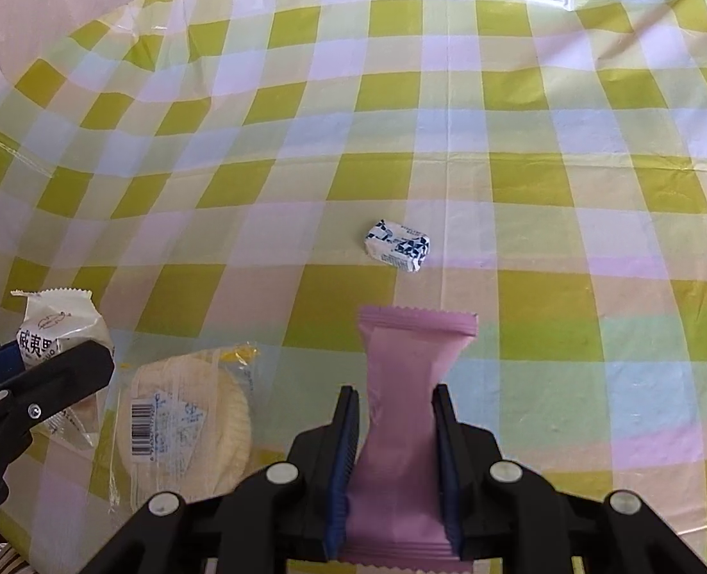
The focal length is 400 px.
[request] Give the depth of the surface at column 670, row 143 relative to the camera. Answer in inches. Number only.
[reply] 8.8
[request] depth of the surface at column 434, row 325
Answer in inches. Number only.
[reply] 4.7
[request] How far back is the surface at column 202, row 81 relative to the surface at column 579, row 532, as seen by the camera (inches)? Number only.
[reply] 12.9
[request] Between the surface at column 411, row 507 and the surface at column 525, row 351, how much farther out is the latter (inches)? Number only.
[reply] 4.1
[request] the depth at the surface at column 541, row 84 (inches)? Number only.
[reply] 11.3
